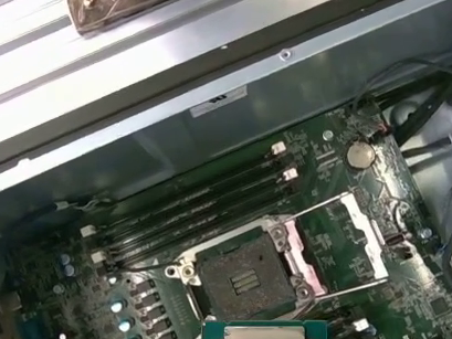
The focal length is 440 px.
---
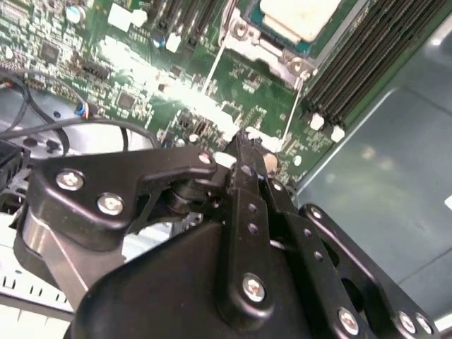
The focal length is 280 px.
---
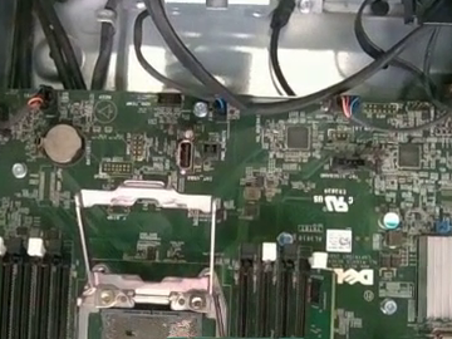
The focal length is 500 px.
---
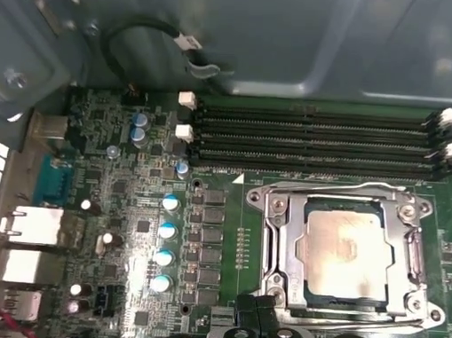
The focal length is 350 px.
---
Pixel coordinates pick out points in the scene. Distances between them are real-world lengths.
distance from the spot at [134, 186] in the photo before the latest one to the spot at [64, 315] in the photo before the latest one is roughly 0.075 metres
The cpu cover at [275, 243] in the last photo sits 0.181 metres from the camera.
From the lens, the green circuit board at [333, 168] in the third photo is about 0.263 metres away.
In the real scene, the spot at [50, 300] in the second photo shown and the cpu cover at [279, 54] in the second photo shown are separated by 0.252 metres, point to point.
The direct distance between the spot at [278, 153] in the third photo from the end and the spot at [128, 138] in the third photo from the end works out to 0.130 metres.
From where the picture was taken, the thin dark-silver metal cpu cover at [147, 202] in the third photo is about 0.258 metres away.
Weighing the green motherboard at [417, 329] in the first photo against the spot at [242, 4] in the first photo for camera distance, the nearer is the green motherboard at [417, 329] in the first photo.
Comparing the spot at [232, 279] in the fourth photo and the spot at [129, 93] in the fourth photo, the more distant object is the spot at [129, 93] in the fourth photo.
